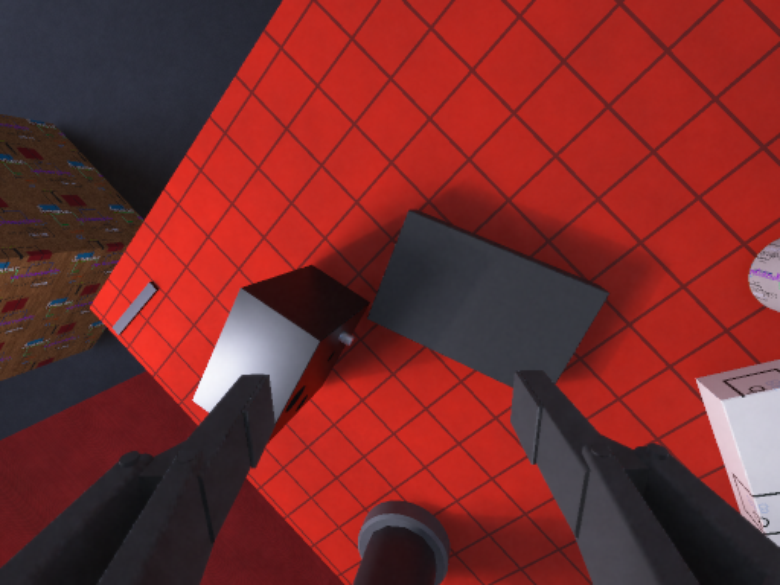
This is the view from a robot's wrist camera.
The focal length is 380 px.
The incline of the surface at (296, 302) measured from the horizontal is 90 degrees.
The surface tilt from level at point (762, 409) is 0 degrees.
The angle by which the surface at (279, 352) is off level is 0 degrees.
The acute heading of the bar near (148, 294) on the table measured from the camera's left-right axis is 42 degrees.
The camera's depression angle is 70 degrees.
